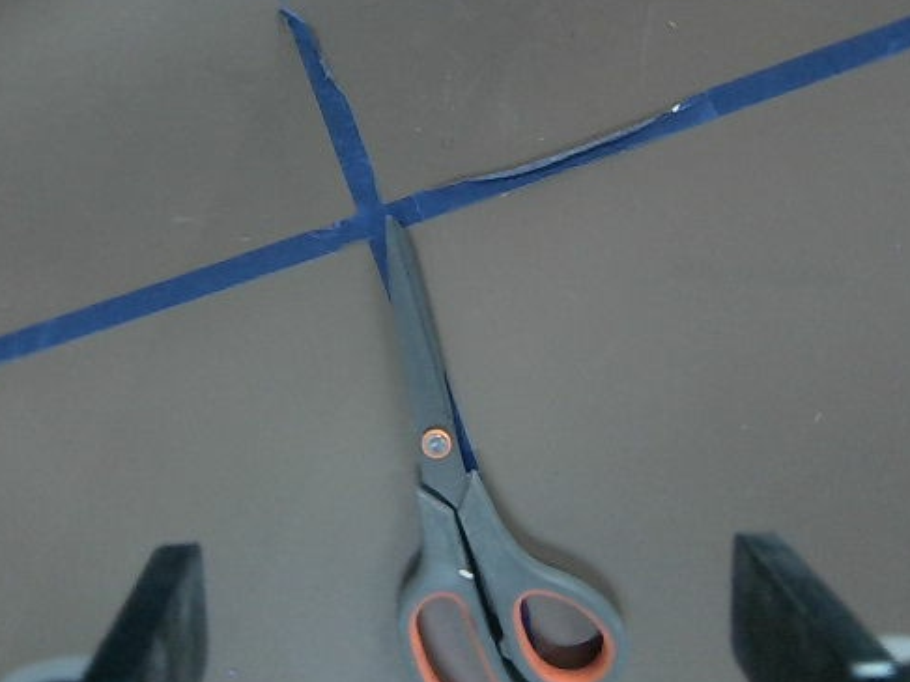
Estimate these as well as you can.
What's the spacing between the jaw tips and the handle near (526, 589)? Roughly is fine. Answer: Estimated at 16 cm.
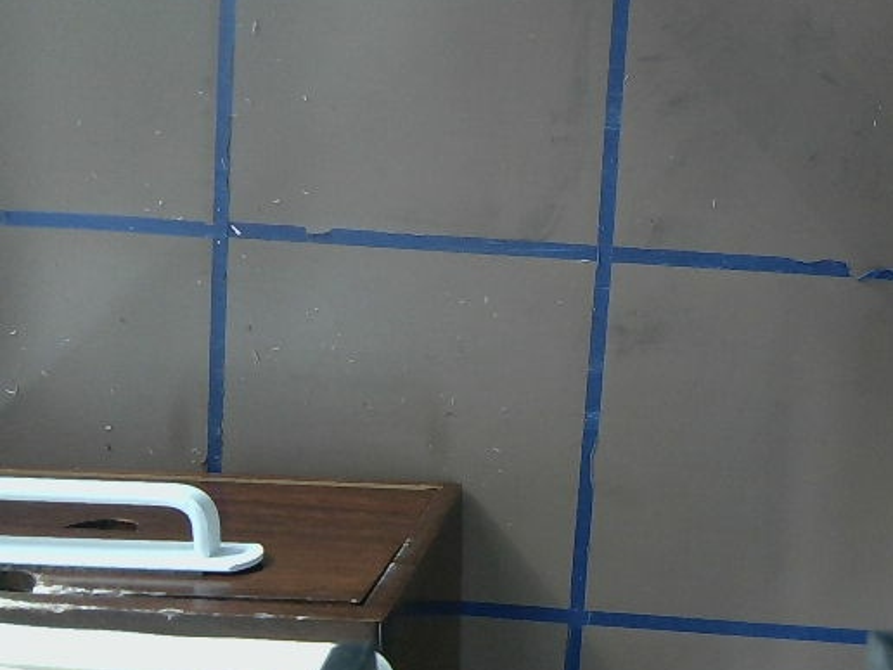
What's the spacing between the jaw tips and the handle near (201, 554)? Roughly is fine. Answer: Estimated at 28 cm.
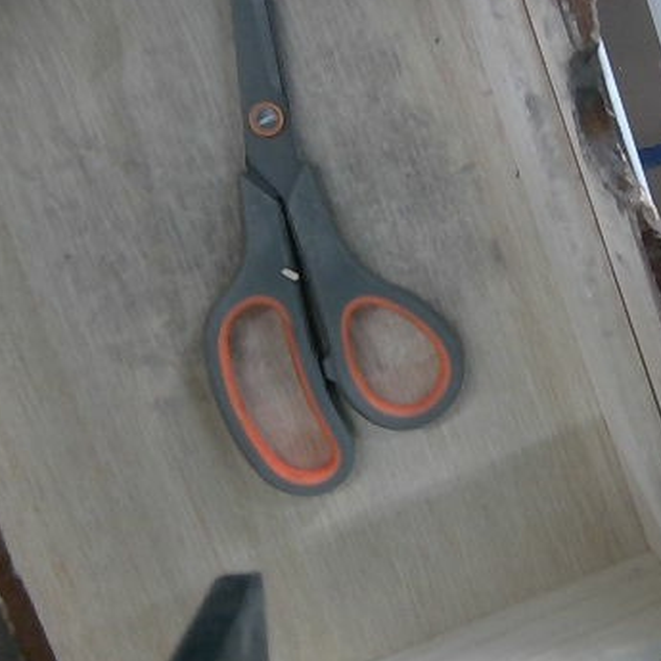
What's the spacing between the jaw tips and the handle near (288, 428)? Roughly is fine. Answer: Estimated at 14 cm.
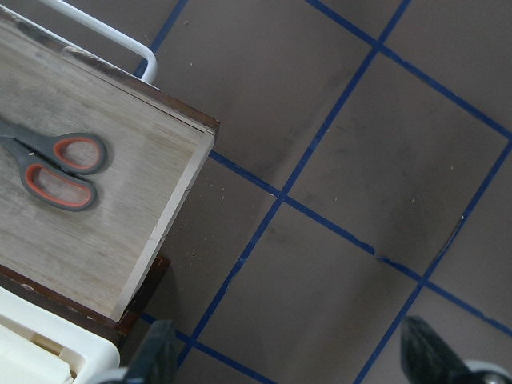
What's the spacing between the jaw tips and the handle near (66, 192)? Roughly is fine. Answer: Estimated at 29 cm.
